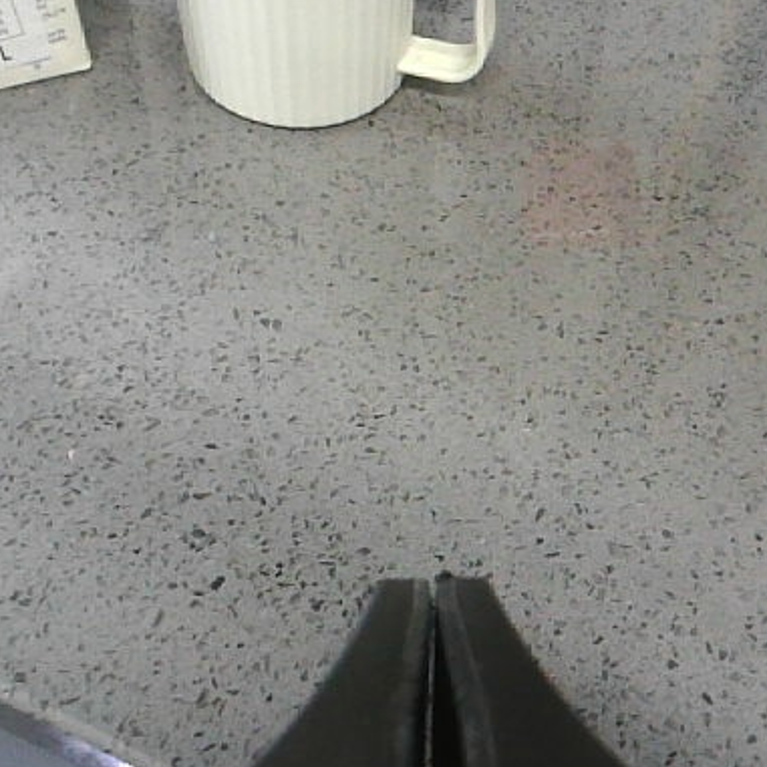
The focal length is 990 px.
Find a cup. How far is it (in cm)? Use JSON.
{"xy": [296, 21], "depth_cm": 29.4}
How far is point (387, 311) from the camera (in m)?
0.287
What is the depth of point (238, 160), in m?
0.317
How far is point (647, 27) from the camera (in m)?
0.376
